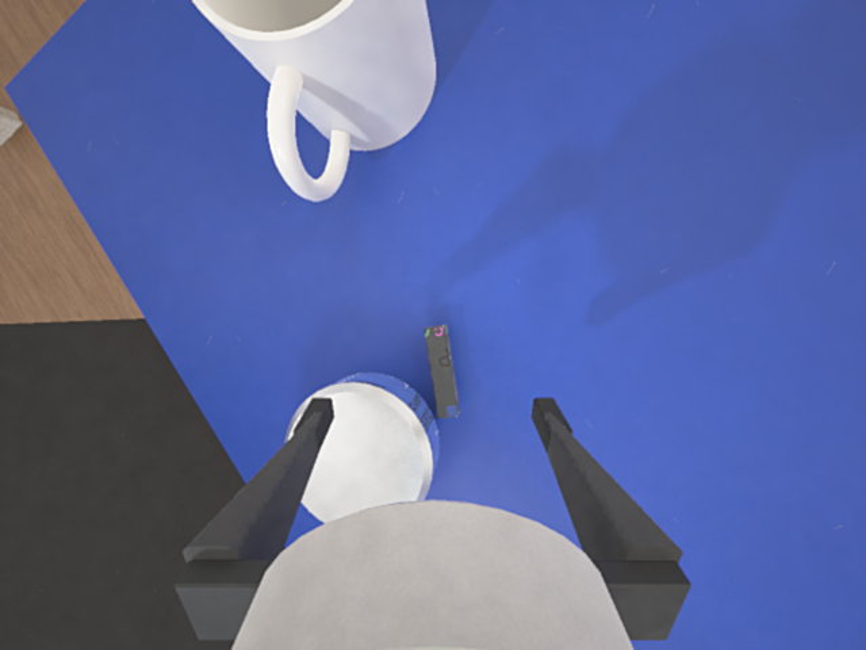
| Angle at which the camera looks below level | 80 degrees |
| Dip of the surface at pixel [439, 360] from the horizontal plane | 0 degrees |
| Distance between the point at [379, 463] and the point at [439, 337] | 7 centimeters |
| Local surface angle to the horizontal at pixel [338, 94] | 90 degrees |
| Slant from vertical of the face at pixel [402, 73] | 1 degree |
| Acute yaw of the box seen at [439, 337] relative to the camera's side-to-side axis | 81 degrees |
